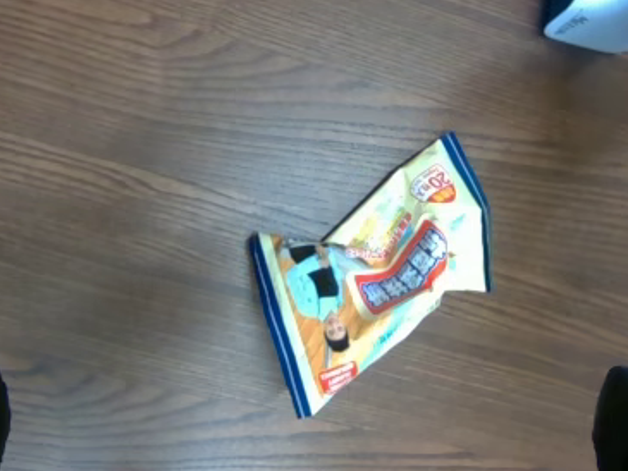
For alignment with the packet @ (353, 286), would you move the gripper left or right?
Right, as far as I can tell.

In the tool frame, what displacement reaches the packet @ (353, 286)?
Shift 1.8 in to the right, 6.6 in down and 10.8 in forward.

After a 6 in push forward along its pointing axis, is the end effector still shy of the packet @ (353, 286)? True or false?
true

